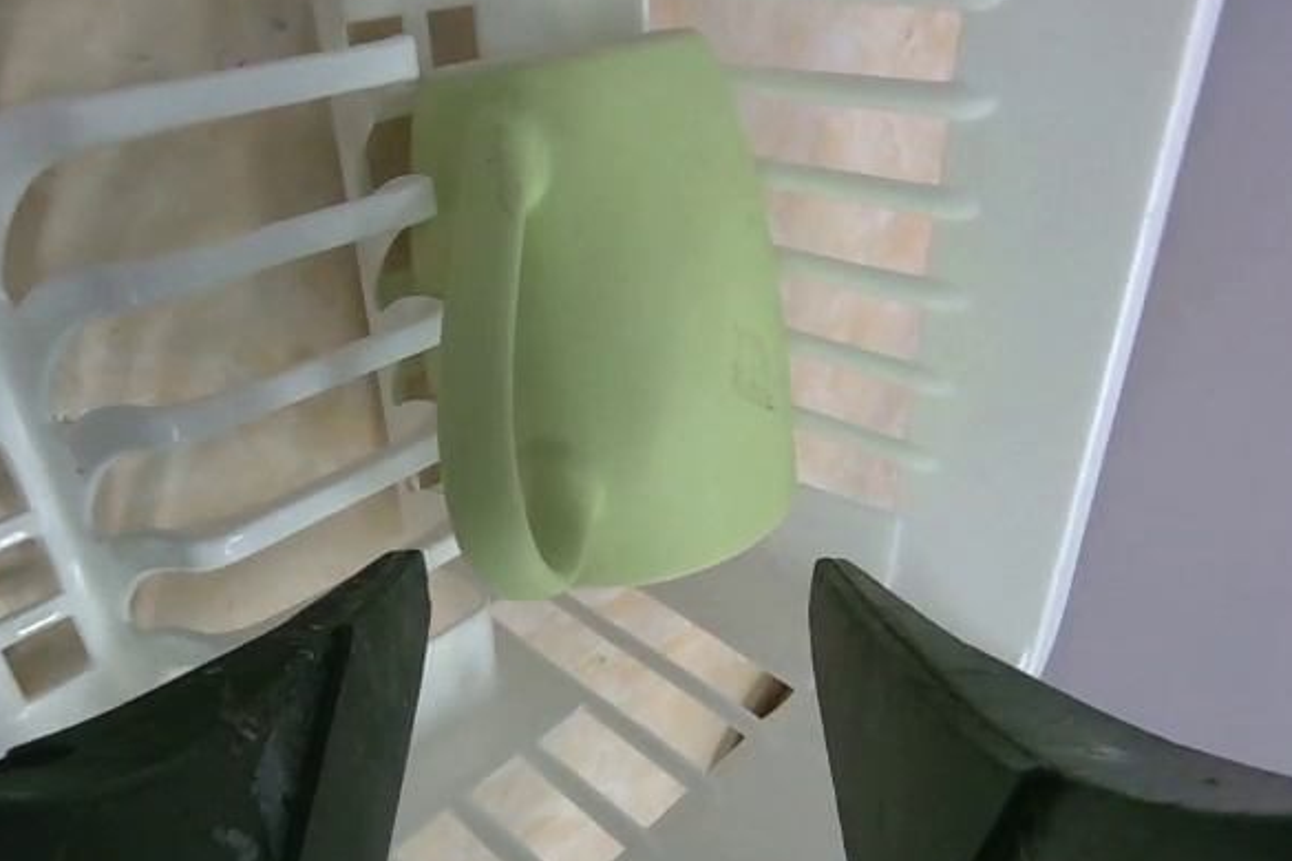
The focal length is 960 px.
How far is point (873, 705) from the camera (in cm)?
11.1
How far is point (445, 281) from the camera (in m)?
0.176
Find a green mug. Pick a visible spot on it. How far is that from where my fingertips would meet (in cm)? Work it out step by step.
Where the fingertips would meet: pixel (612, 583), depth ≈ 14.9 cm
Green mug: pixel (592, 250), depth ≈ 17.4 cm
Ahead = object depth - fingertip depth = 17.4 - 14.9 = 2.5 cm
Right of the fingertips ≈ -0.3 cm
Down from the fingertips ≈ -5.7 cm
Straight-line distance = sqrt(ahead^2 + right^2 + down^2) = sqrt(2.5^2 + (-0.3)^2 + (-5.7)^2) = 6.2 cm
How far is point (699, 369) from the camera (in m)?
0.185
